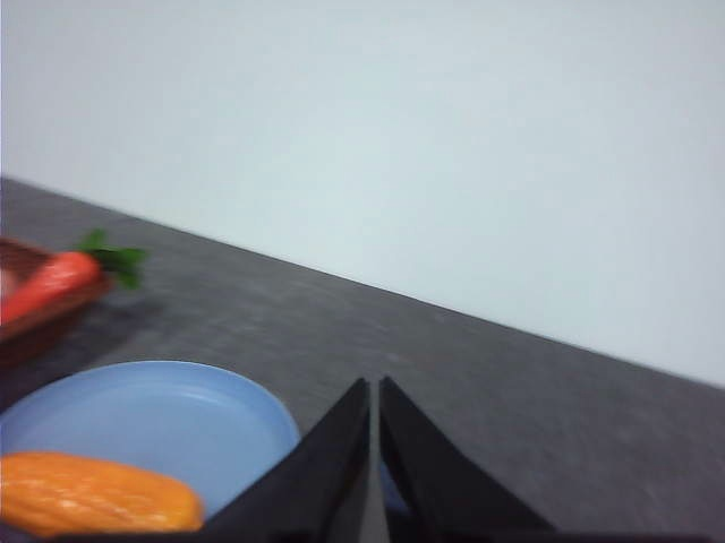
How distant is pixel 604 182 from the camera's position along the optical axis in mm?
623

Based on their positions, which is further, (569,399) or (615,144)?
(615,144)

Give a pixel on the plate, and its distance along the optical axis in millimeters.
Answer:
[170,420], 402 millimeters

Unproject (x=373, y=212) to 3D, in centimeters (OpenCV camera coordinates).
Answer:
(0.2, -8.1, 71.2)

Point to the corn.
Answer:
[90,496]

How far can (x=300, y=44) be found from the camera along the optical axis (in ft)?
2.186

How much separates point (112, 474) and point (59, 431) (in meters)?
0.102

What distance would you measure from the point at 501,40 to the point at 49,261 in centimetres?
54.0

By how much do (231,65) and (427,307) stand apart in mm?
430

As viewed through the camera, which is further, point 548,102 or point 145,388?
point 548,102

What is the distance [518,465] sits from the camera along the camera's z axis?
44.7 cm

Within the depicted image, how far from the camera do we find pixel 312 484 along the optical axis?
76 mm

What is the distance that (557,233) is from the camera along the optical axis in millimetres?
657

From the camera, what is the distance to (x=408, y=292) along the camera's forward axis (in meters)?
0.738

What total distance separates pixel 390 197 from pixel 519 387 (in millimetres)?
298

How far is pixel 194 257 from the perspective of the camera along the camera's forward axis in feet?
2.380

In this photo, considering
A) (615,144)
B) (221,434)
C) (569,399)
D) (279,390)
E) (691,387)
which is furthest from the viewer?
(691,387)

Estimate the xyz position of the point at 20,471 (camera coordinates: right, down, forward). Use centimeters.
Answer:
(-20.0, 11.5, 29.1)

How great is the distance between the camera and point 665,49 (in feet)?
1.839
